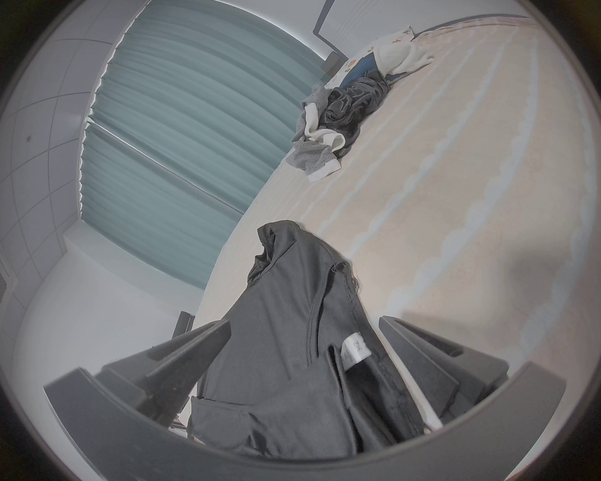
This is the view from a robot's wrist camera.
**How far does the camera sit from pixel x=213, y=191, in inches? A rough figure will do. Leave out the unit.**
62

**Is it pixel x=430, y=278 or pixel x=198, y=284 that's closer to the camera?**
pixel x=430, y=278

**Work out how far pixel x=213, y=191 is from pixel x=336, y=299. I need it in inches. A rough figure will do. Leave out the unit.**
72

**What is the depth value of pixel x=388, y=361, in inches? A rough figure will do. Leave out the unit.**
4

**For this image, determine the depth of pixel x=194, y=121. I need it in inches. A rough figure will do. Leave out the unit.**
45

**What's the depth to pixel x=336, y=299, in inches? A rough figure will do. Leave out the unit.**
6

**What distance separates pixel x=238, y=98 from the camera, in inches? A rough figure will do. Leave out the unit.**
43

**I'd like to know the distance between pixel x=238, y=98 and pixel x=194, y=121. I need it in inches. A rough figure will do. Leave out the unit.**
18

